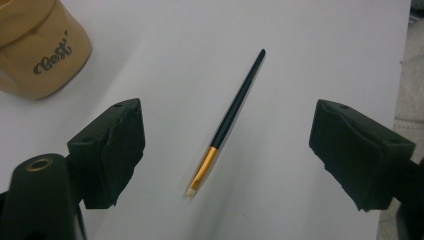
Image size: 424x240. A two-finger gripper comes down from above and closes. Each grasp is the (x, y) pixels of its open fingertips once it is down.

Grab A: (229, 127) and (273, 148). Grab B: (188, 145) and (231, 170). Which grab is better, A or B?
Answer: B

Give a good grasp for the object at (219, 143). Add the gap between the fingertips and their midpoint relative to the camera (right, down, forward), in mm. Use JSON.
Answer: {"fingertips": [[183, 135], [245, 163]], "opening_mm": 56, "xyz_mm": [1, 24, 179]}

